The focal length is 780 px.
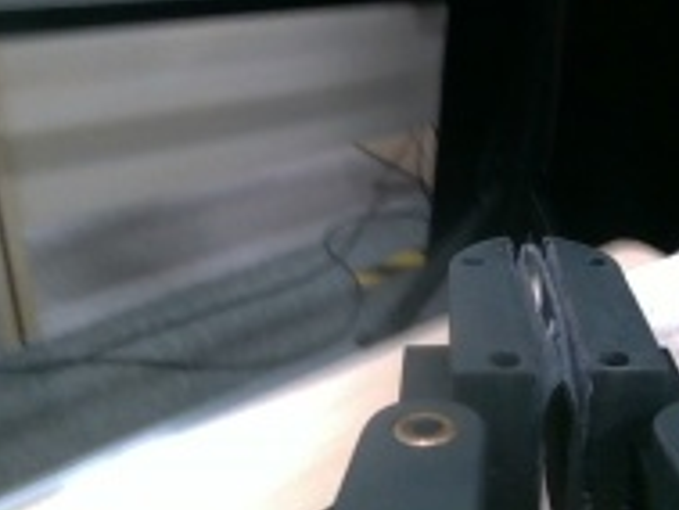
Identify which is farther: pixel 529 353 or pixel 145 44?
pixel 145 44

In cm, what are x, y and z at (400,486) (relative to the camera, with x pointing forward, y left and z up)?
(6.3, -0.5, -1.9)

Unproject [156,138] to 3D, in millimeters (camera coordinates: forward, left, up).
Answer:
(1556, 343, 225)

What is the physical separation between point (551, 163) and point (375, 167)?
87.0 centimetres

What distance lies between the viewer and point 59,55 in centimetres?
137.2

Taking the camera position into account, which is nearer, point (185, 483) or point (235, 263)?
point (185, 483)

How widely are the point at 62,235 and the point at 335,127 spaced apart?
2.205ft

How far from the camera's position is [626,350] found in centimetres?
7.7

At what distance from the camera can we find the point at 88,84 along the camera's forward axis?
1.42m

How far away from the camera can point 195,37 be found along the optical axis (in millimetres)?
1515

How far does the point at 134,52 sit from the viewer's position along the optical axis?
1453 millimetres

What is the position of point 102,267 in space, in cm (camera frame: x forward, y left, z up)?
(179.2, 50.9, -2.7)

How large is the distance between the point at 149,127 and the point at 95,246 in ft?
1.44

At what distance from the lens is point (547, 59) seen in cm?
129.5

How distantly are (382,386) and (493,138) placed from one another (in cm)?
101.1

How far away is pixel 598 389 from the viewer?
0.07 meters

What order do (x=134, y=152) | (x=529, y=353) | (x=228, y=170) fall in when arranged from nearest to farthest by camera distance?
(x=529, y=353)
(x=134, y=152)
(x=228, y=170)

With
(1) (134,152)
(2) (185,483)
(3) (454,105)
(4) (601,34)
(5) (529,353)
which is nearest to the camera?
(5) (529,353)

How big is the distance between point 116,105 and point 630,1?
0.92 metres

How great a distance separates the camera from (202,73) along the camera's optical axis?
1.56 meters

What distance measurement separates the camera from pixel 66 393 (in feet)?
4.77

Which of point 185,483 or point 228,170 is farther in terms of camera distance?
point 228,170
